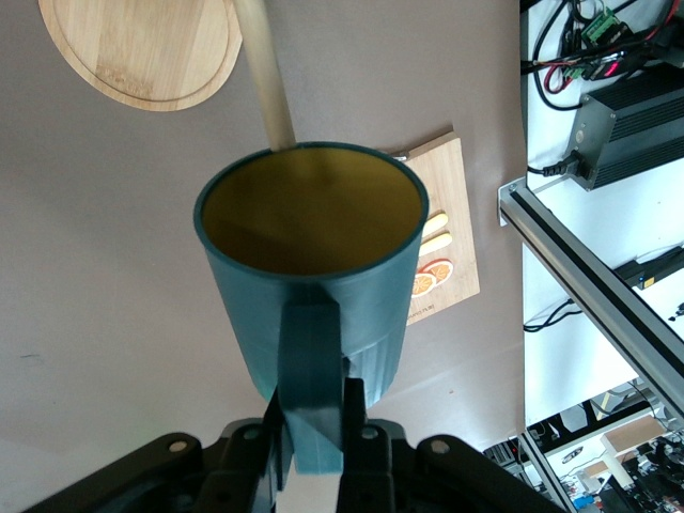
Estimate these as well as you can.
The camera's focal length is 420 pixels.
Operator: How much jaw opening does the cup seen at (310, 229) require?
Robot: 6.9 centimeters.
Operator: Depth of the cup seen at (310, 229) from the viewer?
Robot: 19.5 centimeters.
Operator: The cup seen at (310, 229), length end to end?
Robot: 11.2 centimeters.
